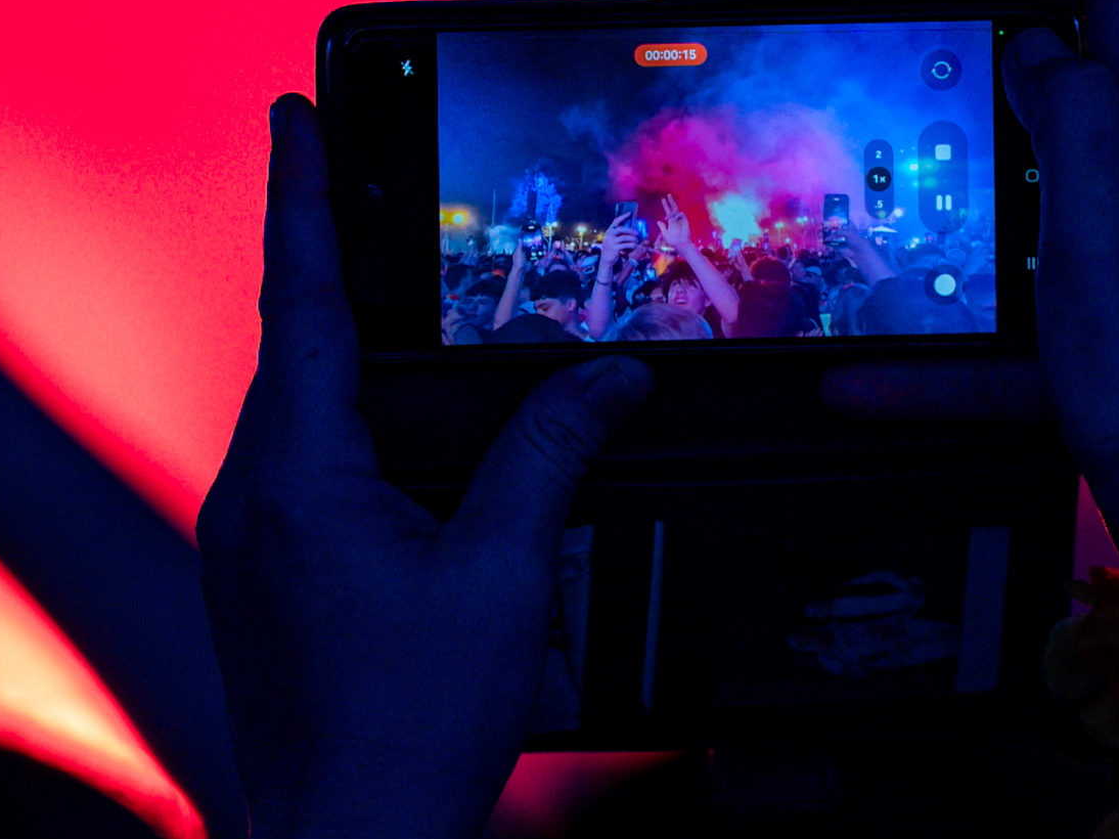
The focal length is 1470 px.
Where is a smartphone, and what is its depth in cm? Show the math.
Location: (684, 142)
Edge pixels: (331, 129), (1029, 149)
Size in the image = sqrt((1029 - 331)^2 + (149 - 129)^2) = 698 px
Real size ≈ 15.8 cm
Distance from the camera = focal length * real size / size in the image = 1470 * 15.8 / 698 = 33.3 cm
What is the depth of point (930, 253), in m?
0.334
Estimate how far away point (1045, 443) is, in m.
0.326
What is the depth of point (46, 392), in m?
0.405
